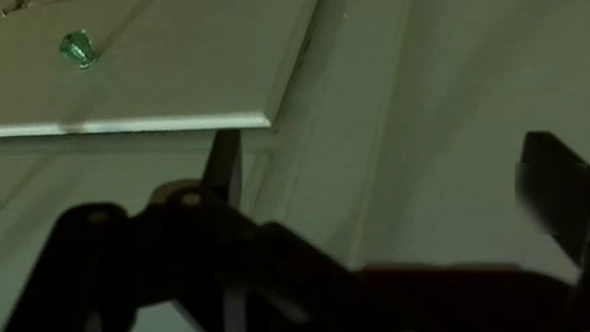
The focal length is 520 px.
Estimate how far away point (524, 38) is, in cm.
31.1
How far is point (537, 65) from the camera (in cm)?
29.5
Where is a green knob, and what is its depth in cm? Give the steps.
Location: (78, 51)
Edges: (68, 33), (88, 67)
Size in pixels = √((88 - 68)² + (67 - 33)²) = 39 px
Real size ≈ 3.5 cm
Distance = focal length × real size / size in pixels = 520 × 3.5 / 39 = 46.7 cm
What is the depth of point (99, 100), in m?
0.439
